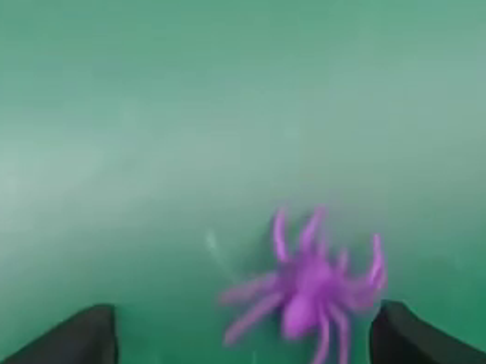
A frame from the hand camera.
Prompt: The spot at pixel (436,141) vs the spot at pixel (51,326), which is nearer the lens?
Response: The closer one is the spot at pixel (51,326).

Prompt: Distance from camera to the purple spider seen at (309,285): does it exceed 8 cm? Write 1 for yes and 0 for no.
Response: 1

Prompt: What's the camera's distance to the spot at pixel (196,305) in cm?
Response: About 11.0 cm.

Prompt: What's the distance from my viewpoint to the spot at pixel (318,106) in cm?
Response: Depth: 12.2 cm.

Prompt: Tell me the distance from the viewpoint to the spot at pixel (326,160). I need it in cm.
Response: Approximately 12.0 cm.

Prompt: Find the distance between the spot at pixel (346,71) and the camera. I need it in cm.
Response: About 12.4 cm.

Prompt: So how far away from us is the spot at pixel (350,176) in this picture in cm?
Response: It's about 12.0 cm away.

Prompt: How far are the purple spider seen at (309,285) and the spot at pixel (326,160) from each other in cm?
Response: The distance is about 2.5 cm.

